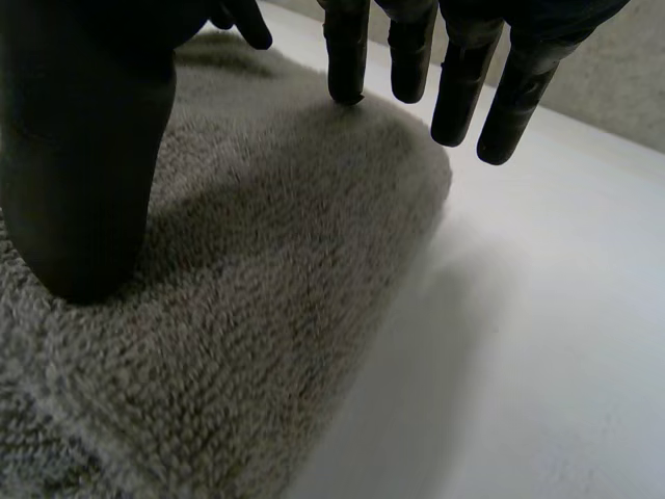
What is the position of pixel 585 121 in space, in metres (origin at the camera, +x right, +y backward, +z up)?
(0.356, -0.563, 0.174)

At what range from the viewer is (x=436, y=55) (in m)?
0.668

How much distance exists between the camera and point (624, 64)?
51.7cm

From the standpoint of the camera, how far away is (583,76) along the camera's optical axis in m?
0.549

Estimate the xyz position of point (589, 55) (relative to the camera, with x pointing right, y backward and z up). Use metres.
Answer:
(0.346, -0.537, 0.253)

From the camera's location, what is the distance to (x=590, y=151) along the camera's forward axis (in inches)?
19.06

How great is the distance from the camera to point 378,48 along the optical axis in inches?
27.27

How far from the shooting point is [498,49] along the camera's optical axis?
1.996 feet

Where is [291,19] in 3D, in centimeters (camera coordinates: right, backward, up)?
(-6.9, -74.7, 41.6)

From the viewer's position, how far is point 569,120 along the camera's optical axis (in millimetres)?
563

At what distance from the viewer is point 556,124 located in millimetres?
540

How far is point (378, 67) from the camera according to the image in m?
0.611
